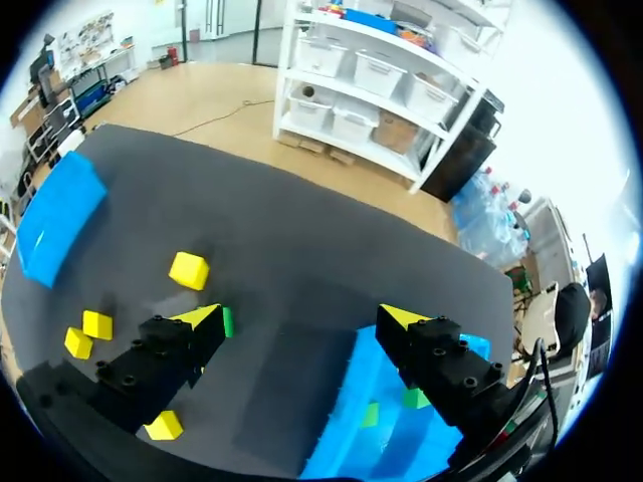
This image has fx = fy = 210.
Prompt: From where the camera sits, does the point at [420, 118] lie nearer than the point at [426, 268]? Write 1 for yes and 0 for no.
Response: 0

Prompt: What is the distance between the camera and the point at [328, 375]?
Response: Roughly 191 millimeters

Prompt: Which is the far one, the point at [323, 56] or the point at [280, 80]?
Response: The point at [280, 80]

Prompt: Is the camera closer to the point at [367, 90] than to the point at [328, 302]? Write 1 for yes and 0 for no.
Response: 0

